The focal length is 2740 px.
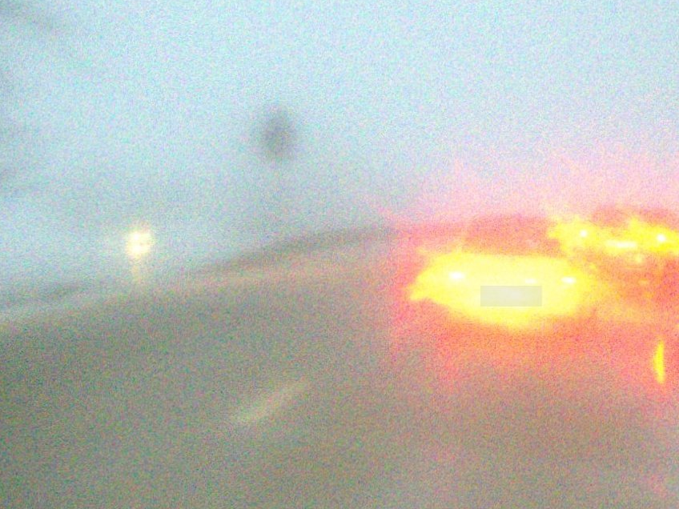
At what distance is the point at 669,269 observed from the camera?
144 ft

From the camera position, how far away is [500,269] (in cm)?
2963

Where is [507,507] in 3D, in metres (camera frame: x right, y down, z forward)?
(0.86, 1.29, 13.99)

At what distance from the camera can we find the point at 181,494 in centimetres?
1399

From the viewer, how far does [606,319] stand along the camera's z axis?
96.8ft

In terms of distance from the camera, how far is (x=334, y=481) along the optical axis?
580 inches

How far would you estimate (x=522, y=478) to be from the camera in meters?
15.5

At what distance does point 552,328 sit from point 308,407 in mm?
9829

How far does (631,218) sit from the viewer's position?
43.9 metres

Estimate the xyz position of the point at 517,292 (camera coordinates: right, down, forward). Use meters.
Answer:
(1.93, 0.41, 29.60)

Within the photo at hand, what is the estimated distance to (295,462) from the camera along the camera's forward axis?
15754mm

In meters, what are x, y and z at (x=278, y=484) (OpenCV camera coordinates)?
(-0.33, 1.23, 14.83)

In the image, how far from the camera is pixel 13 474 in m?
14.7
